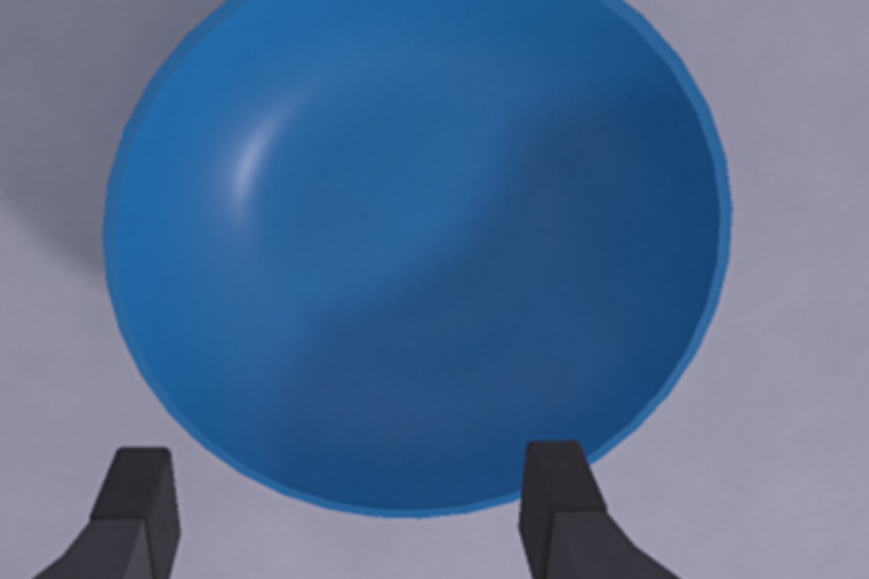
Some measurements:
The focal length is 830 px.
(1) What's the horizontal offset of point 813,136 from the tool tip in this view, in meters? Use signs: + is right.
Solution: 0.134
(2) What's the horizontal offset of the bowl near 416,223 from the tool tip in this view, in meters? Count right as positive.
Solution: 0.020
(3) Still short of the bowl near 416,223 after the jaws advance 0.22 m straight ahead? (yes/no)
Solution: no
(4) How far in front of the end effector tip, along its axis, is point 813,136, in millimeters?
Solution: 112
